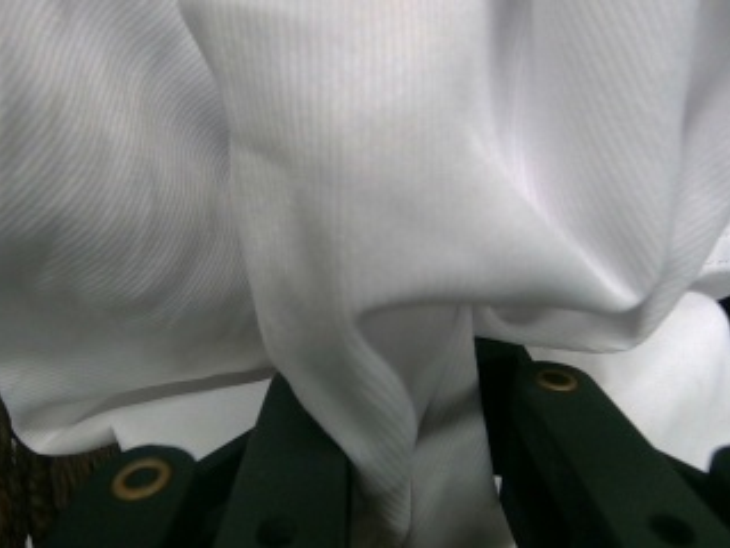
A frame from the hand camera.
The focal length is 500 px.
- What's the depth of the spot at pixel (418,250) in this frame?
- around 0.058 m
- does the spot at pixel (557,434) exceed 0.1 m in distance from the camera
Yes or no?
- no
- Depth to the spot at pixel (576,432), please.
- around 0.063 m
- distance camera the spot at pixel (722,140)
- around 0.070 m
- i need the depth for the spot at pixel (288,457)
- around 0.061 m
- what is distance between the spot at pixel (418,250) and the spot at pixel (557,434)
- around 0.030 m
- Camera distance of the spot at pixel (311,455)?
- around 0.061 m
